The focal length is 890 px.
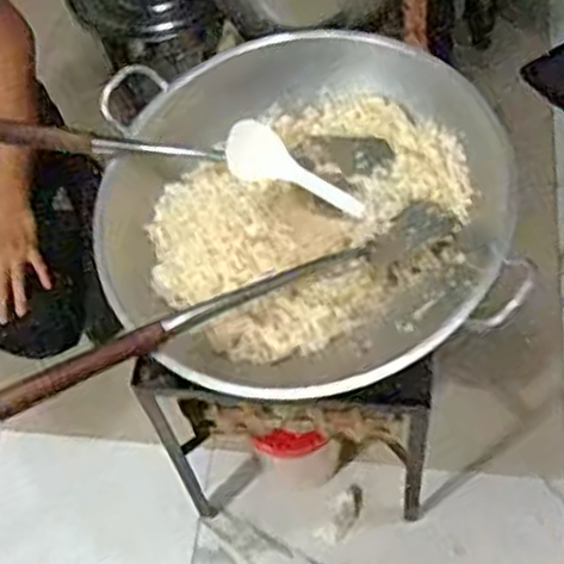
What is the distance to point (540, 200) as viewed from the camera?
1.843m

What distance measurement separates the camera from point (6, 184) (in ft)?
4.284

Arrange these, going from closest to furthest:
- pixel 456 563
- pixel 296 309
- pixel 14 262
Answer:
pixel 296 309, pixel 14 262, pixel 456 563

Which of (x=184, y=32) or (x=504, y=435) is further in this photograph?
(x=184, y=32)

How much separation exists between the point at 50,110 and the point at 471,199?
2.377ft

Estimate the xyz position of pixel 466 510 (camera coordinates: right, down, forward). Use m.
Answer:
(0.308, 0.379, 1.513)

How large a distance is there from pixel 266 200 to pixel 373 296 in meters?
0.171

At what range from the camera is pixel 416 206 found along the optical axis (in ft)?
3.489

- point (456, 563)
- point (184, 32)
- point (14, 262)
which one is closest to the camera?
point (14, 262)

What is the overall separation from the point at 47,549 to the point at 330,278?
779 millimetres

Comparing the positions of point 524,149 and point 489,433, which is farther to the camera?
point 524,149

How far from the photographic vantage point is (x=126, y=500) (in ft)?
5.000

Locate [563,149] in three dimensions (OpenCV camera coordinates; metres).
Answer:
(0.604, -0.284, 1.878)

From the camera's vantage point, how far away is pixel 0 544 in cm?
149.1

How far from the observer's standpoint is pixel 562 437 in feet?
5.105

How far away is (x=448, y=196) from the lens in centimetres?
104.8

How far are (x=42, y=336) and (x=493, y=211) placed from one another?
722 millimetres

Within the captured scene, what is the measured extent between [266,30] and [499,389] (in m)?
0.787

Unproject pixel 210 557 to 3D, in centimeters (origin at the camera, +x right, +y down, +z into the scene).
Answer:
(-11.6, 44.7, 150.4)

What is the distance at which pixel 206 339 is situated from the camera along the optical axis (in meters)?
0.989

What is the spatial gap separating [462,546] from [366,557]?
158 mm

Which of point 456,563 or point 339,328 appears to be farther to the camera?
point 456,563

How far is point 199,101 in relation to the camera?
3.741ft
